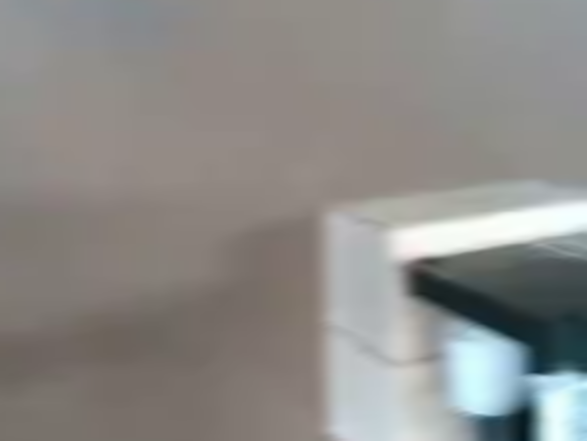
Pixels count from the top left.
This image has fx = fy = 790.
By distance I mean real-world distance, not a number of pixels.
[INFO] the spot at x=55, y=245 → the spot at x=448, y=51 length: 0.348 m
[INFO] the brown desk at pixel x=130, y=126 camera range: 0.553 m
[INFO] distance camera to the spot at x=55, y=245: 0.544 m
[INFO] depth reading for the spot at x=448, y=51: 0.658 m
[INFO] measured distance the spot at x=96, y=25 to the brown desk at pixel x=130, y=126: 0.074 m
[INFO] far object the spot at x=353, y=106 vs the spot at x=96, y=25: the spot at x=353, y=106
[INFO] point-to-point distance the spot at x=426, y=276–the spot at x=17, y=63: 0.308 m
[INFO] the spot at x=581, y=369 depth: 0.452 m
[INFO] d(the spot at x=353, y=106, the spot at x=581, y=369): 0.271 m
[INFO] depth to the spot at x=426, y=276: 0.535 m
